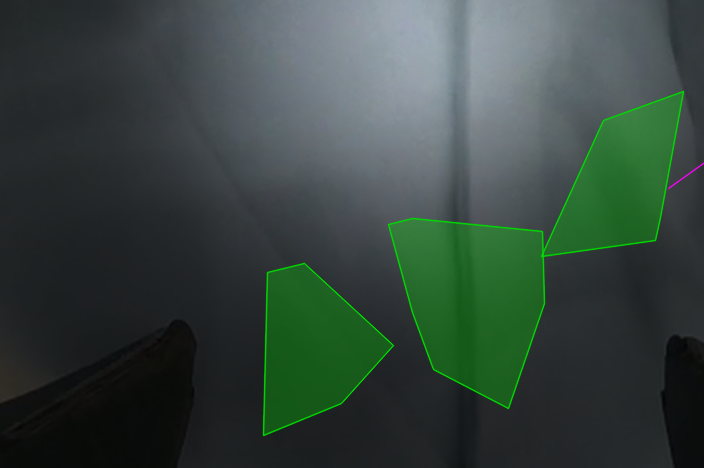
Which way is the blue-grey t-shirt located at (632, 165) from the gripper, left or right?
right
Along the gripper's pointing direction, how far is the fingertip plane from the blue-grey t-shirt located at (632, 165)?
around 76 millimetres
